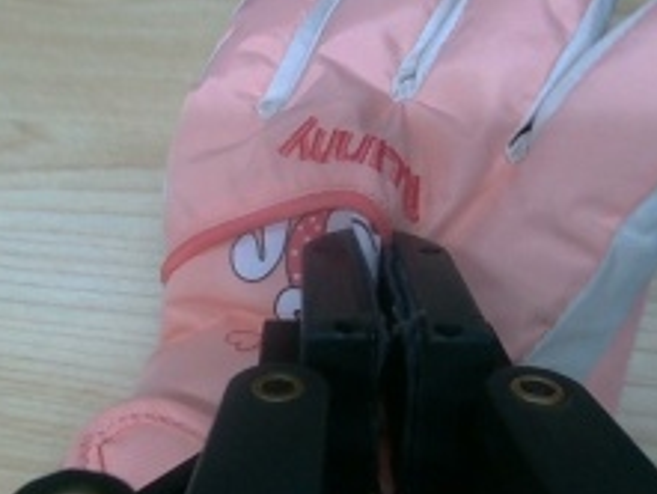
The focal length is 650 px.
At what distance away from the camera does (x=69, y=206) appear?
0.158 metres

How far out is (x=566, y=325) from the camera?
111 mm

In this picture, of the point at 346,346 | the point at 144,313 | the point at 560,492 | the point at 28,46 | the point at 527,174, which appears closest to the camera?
the point at 560,492

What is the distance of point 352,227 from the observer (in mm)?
110

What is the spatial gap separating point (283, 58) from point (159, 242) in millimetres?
52

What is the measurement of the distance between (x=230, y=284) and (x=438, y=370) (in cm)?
4.8

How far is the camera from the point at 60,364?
140mm

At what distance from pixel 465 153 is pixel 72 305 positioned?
0.305ft

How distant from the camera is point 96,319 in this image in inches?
5.67

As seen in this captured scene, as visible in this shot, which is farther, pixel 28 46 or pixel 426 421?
pixel 28 46

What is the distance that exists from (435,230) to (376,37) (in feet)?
0.135

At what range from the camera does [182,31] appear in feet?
0.597

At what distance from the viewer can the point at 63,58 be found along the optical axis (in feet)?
0.586

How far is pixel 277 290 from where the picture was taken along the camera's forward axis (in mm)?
109

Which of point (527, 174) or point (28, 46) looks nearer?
point (527, 174)

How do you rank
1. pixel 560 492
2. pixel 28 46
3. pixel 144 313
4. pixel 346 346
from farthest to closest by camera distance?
1. pixel 28 46
2. pixel 144 313
3. pixel 346 346
4. pixel 560 492

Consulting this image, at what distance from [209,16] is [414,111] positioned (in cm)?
8.6

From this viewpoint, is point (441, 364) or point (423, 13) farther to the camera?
point (423, 13)

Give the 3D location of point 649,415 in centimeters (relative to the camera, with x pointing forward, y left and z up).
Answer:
(13.4, -6.6, -3.5)

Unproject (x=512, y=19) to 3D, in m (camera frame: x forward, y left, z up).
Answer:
(0.128, -0.036, 0.044)

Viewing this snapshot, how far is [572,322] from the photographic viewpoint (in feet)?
0.366

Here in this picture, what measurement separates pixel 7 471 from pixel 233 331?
63 mm

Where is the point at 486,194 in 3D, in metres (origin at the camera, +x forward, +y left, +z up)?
(0.121, -0.029, 0.010)
